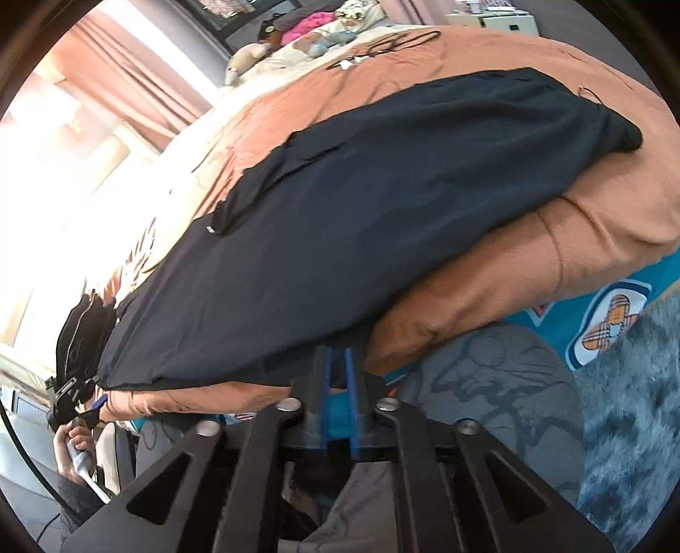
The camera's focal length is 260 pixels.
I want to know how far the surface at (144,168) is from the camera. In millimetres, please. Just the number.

1180

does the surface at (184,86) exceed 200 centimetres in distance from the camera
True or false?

false

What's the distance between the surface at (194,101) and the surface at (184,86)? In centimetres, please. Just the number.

13.1

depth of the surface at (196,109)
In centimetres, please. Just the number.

120.7

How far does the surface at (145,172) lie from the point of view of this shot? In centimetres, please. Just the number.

117.2

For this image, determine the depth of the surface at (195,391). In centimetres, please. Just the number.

24.5

